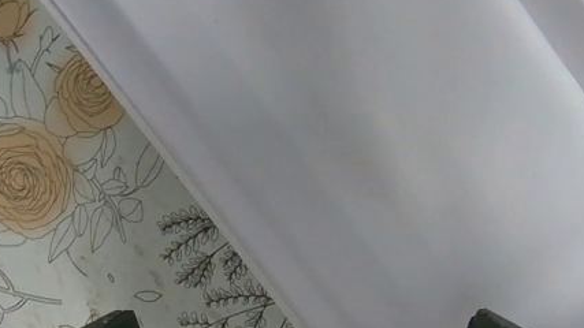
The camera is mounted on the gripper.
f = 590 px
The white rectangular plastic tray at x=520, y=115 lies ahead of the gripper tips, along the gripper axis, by 7 centimetres.
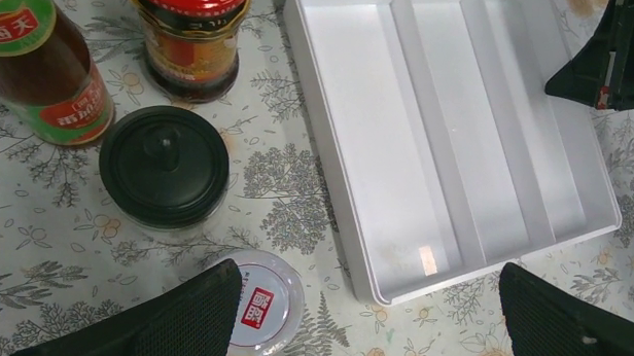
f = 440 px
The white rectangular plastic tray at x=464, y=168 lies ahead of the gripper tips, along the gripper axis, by 22 centimetres.
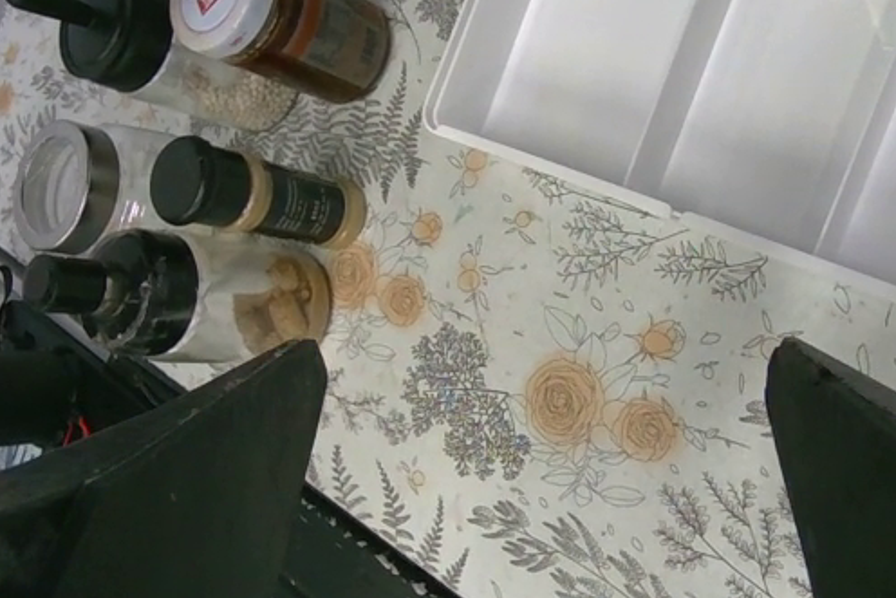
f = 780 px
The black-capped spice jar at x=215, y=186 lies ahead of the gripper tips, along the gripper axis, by 16 centimetres.
